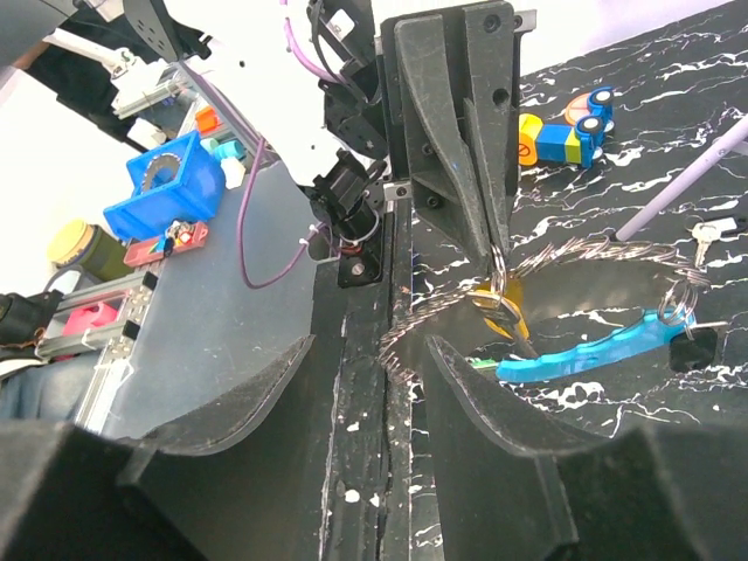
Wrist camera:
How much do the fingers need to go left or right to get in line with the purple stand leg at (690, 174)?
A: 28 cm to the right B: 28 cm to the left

A

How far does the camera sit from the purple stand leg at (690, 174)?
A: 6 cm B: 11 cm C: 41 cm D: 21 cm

C

